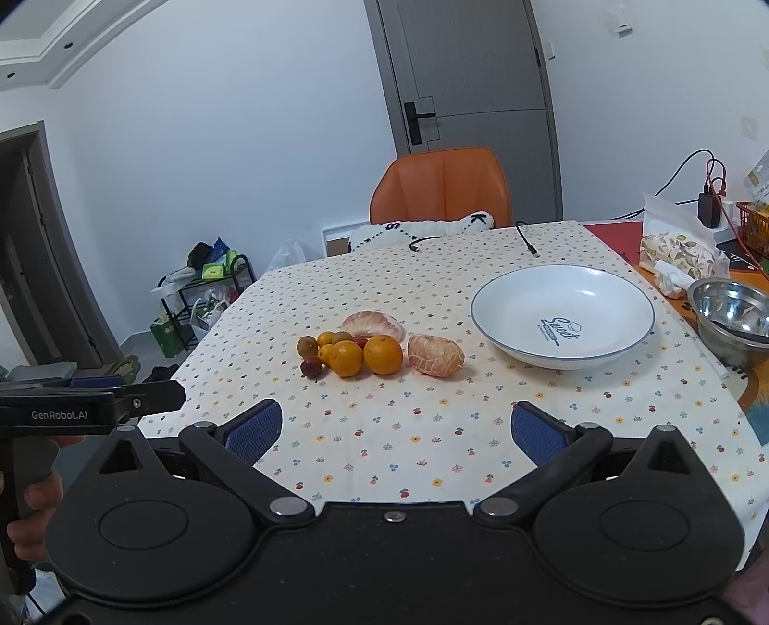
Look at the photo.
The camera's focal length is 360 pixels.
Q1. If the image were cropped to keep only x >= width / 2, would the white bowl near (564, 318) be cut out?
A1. no

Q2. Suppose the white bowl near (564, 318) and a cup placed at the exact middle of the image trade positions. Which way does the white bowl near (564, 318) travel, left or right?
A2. left

